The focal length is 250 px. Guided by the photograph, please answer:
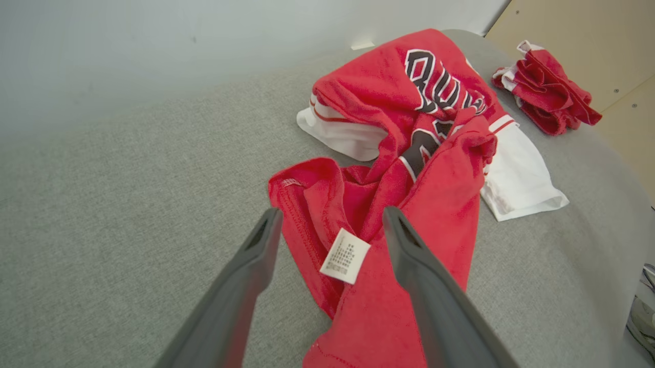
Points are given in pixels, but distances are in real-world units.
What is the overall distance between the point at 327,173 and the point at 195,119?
13.7 centimetres

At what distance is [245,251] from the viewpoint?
81 millimetres

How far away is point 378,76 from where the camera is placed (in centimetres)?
19.3

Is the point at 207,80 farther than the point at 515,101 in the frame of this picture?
Yes

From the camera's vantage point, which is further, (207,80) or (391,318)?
(207,80)

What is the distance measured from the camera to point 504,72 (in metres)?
0.354

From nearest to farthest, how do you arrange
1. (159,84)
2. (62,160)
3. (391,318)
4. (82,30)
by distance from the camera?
(391,318) < (62,160) < (82,30) < (159,84)

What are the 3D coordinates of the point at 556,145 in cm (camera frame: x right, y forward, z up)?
(33.3, 35.2, 7.3)

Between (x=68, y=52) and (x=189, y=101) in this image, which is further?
(x=68, y=52)

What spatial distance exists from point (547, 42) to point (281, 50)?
3.801 ft

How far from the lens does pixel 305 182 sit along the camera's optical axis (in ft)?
0.644

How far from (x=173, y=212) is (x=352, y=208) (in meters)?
0.128

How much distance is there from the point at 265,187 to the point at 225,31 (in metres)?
0.388

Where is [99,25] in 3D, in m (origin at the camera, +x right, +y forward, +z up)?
(-0.310, 0.315, 0.231)

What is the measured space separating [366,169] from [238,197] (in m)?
0.105

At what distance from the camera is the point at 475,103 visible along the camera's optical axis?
0.230 metres

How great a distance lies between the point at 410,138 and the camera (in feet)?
0.647

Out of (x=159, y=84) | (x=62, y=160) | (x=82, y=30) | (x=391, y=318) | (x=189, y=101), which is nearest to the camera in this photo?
(x=391, y=318)

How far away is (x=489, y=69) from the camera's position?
0.426m

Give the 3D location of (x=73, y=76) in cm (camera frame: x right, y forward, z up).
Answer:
(-36.8, 33.9, 17.3)

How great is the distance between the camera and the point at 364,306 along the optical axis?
0.145 m

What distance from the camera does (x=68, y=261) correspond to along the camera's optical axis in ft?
0.485

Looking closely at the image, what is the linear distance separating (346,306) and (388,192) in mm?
81
